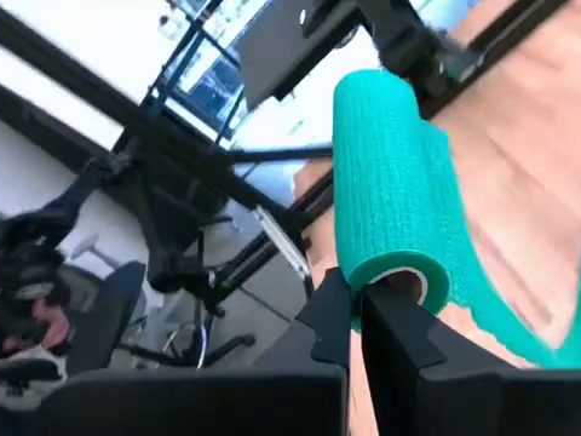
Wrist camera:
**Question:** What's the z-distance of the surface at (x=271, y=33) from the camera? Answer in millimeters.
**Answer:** around 1104 mm

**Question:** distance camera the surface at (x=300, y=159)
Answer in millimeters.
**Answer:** around 687 mm

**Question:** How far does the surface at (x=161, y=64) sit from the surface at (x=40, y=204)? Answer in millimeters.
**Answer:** around 1294 mm

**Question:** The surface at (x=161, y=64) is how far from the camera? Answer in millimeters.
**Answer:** around 2976 mm

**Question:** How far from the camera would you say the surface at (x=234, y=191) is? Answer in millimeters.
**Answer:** around 698 mm

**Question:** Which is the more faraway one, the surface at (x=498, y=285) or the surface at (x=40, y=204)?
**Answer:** the surface at (x=40, y=204)

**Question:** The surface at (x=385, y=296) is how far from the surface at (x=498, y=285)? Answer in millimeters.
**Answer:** around 415 mm

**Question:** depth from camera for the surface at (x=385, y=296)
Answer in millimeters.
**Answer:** around 85 mm

